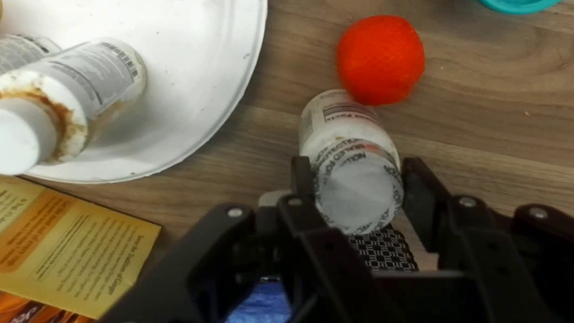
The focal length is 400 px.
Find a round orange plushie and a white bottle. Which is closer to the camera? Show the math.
Round orange plushie: pixel (379, 50), depth ≈ 18.5 cm
White bottle: pixel (57, 98), depth ≈ 15.6 cm
Depths: 15.6 < 18.5
Answer: white bottle
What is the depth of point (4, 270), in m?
0.197
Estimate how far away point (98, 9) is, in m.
0.217
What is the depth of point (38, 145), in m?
0.142
